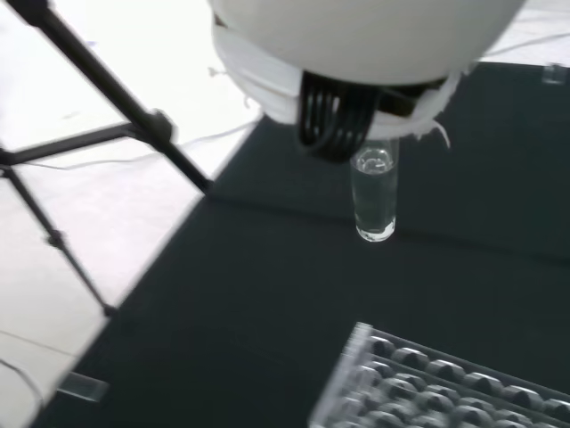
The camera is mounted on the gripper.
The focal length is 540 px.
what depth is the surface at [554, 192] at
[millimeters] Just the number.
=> 553
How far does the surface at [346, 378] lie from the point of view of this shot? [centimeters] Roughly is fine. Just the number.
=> 37
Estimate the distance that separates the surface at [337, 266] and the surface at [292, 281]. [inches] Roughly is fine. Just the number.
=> 2
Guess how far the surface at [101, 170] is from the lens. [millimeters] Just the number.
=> 1879
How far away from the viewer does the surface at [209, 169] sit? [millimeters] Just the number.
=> 1649
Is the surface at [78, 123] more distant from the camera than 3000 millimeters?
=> No
